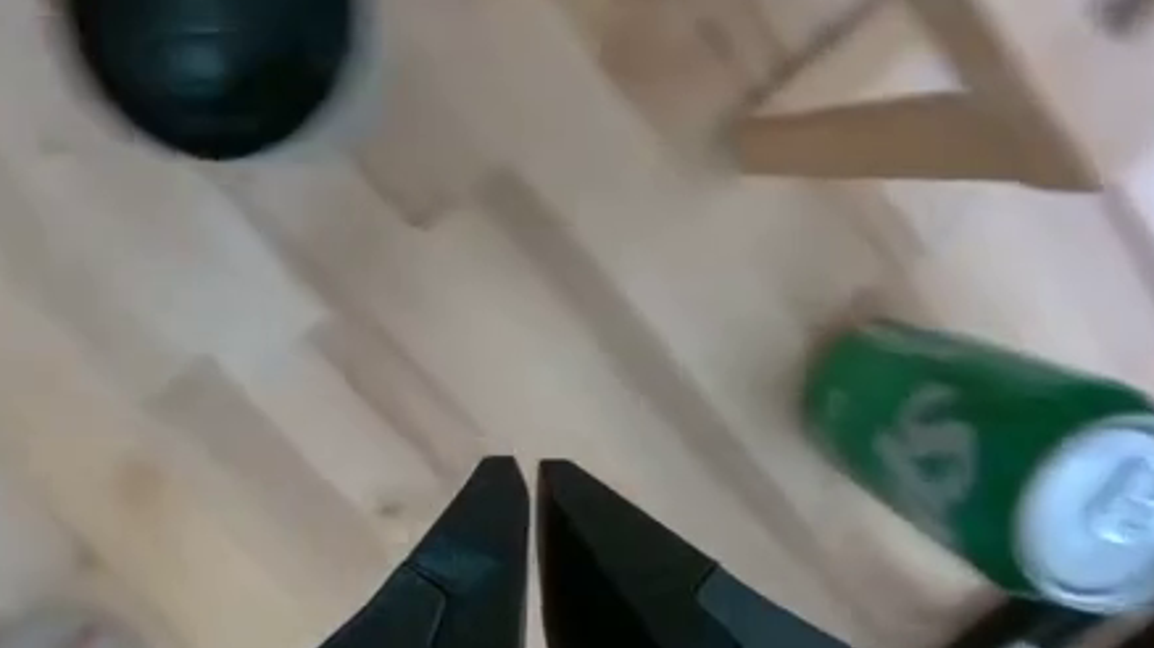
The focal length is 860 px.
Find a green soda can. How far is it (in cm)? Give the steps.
Pixel: (1013, 451)
Edges: (978, 568), (1040, 361)
Apparent size = √((1040 - 978)² + (568 - 361)²) = 216 px
Actual size ≈ 6.1 cm
Distance from the camera = focal length · actual size / apparent size = 860 · 6.1 / 216 = 24.3 cm
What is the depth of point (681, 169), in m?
0.32
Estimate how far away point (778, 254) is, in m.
0.33
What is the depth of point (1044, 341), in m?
0.34
